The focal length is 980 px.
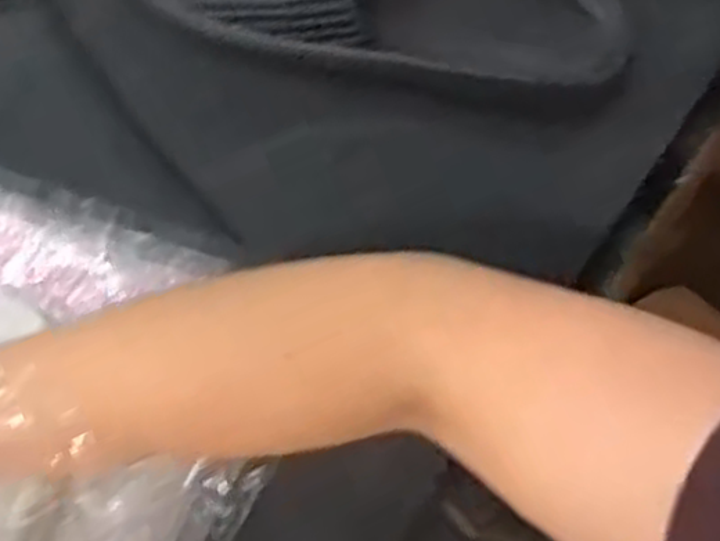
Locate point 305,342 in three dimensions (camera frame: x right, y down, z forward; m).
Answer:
(-0.018, 0.022, 0.317)

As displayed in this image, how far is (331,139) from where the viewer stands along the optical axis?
51.3 cm

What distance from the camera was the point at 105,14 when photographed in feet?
1.679

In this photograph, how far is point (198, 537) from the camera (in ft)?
1.309

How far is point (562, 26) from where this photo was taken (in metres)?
0.499

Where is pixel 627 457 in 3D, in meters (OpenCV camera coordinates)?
(0.080, 0.055, 0.300)

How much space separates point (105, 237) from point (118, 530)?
12.3 centimetres

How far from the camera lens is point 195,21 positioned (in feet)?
1.619

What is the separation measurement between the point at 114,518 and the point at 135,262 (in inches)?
4.22

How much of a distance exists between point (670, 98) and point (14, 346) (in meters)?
0.349

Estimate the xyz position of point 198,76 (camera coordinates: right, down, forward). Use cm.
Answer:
(-8.5, -10.3, 50.8)

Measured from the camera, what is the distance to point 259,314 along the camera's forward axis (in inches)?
12.65

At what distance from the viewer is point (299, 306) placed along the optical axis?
32.0cm

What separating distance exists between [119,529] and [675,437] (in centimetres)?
20.7

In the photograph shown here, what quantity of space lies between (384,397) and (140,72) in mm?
264

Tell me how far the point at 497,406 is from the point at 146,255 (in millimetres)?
186

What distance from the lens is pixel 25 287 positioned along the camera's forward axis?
16.51 inches

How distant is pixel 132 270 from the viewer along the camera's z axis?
1.396 ft
